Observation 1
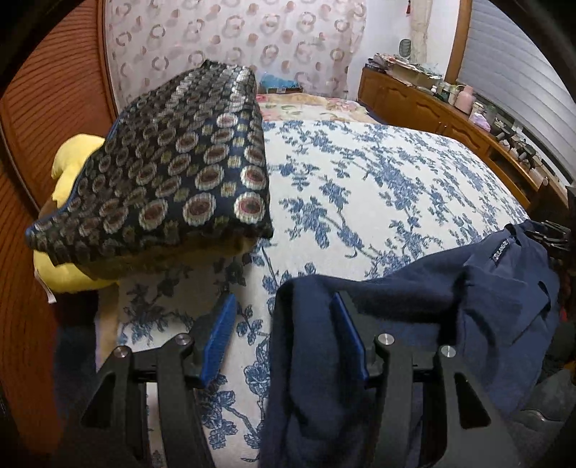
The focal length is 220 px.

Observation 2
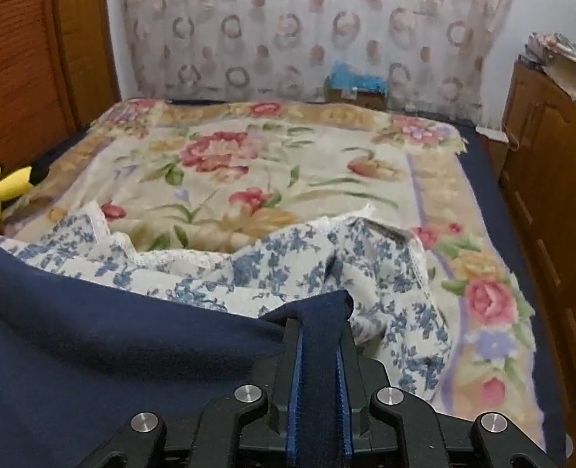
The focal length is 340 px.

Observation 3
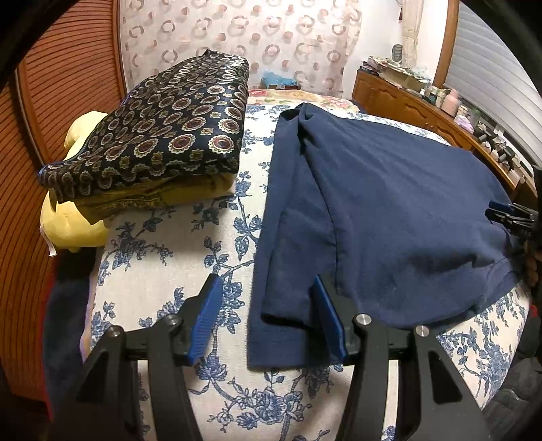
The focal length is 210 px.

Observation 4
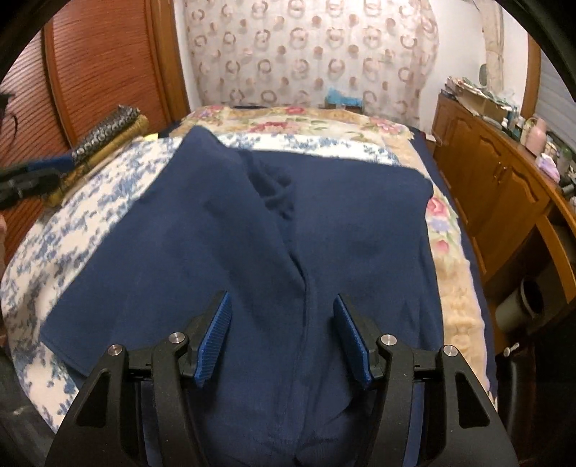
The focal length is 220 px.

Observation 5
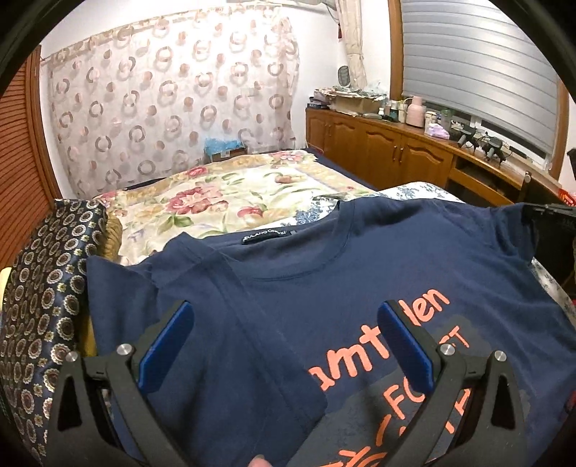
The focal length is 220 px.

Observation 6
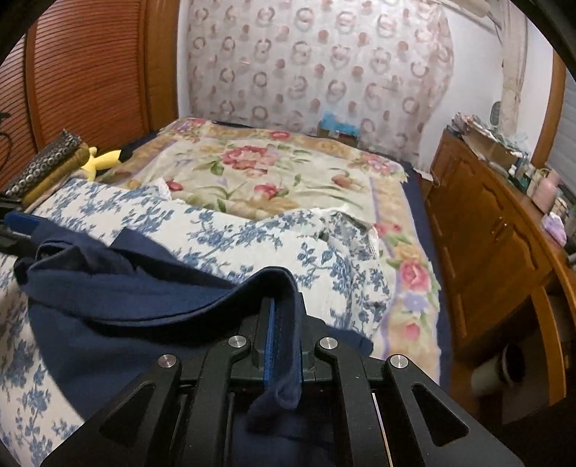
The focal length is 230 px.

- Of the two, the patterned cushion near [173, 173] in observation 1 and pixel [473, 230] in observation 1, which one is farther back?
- Pixel [473, 230] in observation 1.
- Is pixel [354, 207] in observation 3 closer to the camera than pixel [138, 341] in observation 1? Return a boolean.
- False
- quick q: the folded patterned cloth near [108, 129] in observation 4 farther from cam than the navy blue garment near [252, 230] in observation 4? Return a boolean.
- True
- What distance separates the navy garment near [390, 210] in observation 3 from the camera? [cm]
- 15.7 centimeters.
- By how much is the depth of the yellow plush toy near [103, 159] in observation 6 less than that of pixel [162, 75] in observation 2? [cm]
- 133.2 centimeters.
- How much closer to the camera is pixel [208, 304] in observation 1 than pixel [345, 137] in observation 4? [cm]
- 82.9 centimeters.
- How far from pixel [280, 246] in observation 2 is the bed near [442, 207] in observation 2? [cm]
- 44.4 centimeters.
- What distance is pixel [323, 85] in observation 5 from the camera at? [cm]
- 188.8 centimeters.
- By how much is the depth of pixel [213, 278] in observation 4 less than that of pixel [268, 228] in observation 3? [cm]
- 2.1 centimeters.
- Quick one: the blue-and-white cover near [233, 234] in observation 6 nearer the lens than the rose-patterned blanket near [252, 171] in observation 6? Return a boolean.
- True
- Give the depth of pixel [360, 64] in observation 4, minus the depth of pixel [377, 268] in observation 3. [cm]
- 124.7 centimeters.
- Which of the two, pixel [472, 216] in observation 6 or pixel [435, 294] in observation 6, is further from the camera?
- Pixel [472, 216] in observation 6.
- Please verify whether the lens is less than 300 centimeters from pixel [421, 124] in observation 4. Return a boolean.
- True
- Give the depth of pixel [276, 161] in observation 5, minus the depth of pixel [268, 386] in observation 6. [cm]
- 119.8 centimeters.
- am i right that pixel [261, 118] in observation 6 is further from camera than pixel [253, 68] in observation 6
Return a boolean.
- True
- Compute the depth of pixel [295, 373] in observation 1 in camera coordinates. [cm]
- 9.3 centimeters.
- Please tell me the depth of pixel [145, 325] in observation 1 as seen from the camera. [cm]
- 11.9 centimeters.
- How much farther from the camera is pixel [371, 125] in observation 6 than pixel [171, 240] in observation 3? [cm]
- 149.8 centimeters.
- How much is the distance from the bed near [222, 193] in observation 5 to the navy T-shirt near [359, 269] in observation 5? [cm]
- 85.8 centimeters.
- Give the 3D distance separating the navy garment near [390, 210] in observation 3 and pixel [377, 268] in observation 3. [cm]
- 6.1 centimeters.
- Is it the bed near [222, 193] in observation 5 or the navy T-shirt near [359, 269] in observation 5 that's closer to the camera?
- The navy T-shirt.
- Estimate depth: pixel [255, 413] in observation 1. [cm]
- 9.6 centimeters.
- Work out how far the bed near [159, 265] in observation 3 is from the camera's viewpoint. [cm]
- 12.9 centimeters.
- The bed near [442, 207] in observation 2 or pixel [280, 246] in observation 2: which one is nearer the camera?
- Pixel [280, 246] in observation 2.
